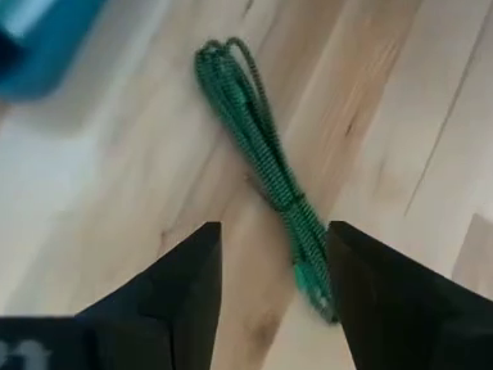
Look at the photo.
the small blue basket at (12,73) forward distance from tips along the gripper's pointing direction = 5 cm.
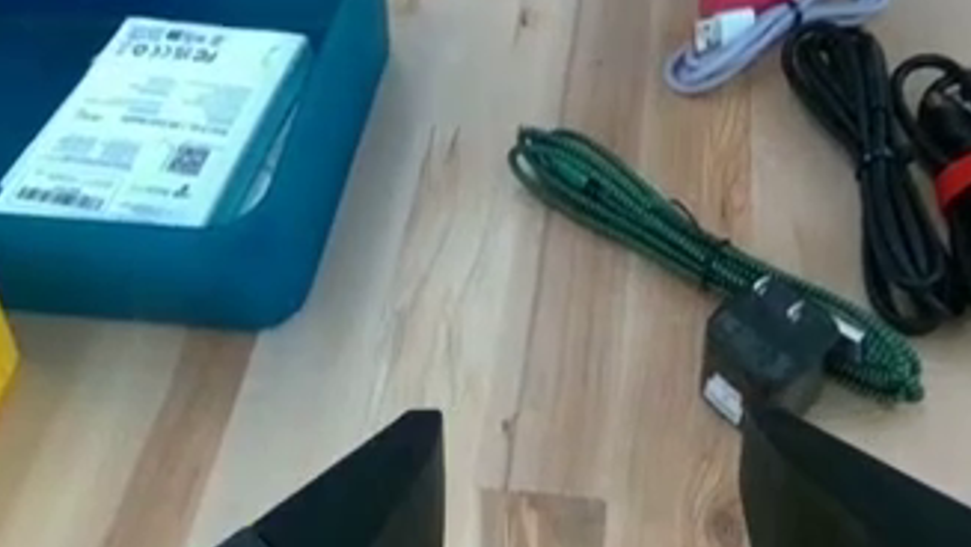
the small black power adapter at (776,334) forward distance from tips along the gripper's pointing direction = 17 cm.
